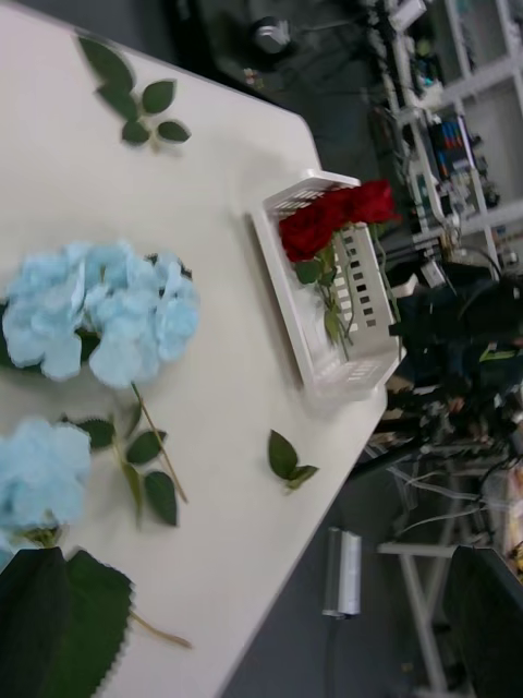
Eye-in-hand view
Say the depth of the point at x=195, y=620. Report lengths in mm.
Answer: 449 millimeters.
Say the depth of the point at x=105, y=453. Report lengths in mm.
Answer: 398 millimeters.
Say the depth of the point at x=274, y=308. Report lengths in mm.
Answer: 706 millimeters.
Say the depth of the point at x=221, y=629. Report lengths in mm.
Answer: 477 millimeters.
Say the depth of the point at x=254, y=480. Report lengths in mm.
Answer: 577 millimeters.
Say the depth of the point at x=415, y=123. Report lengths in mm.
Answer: 2750 millimeters.
